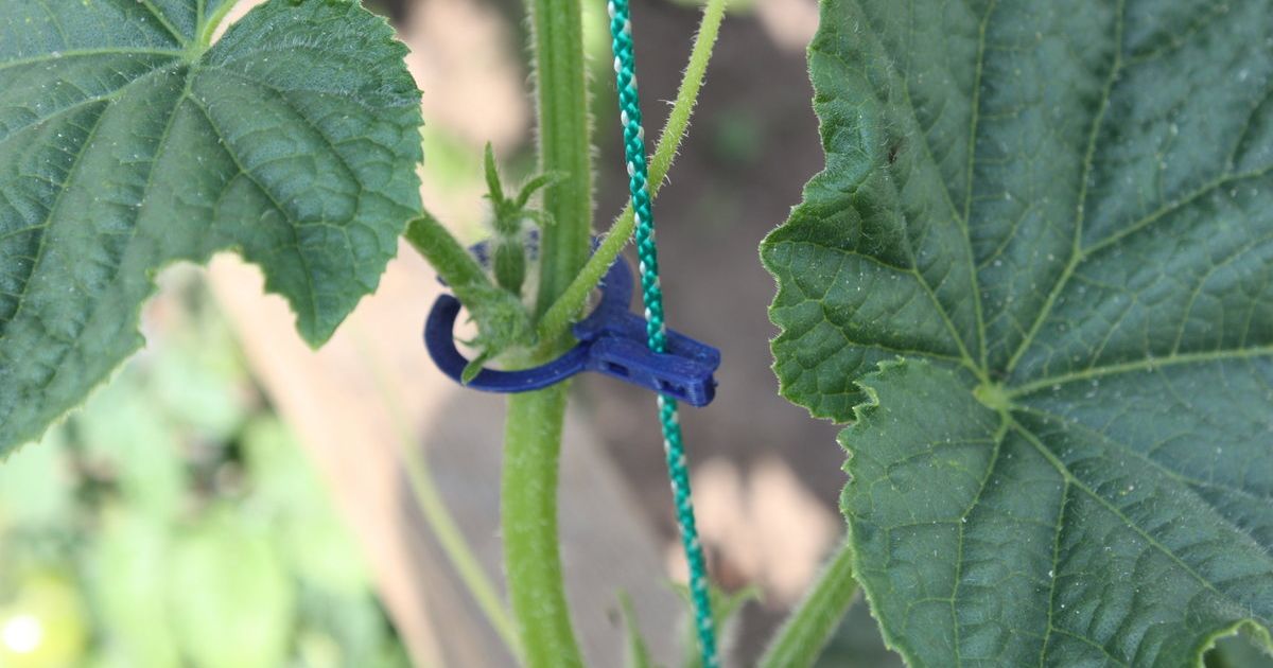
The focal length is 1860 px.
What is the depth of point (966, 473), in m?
0.246
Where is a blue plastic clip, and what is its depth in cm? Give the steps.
Location: (592, 352)
Edge pixels: (424, 339), (719, 357)
Size in pixels = √((719 − 424)² + (357 − 339)²) = 296 px
Real size ≈ 4.0 cm
Depth = focal length × real size / size in pixels = 1860 × 4.0 / 296 = 25.1 cm
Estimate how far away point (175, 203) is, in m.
0.227
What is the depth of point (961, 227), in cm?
26.0
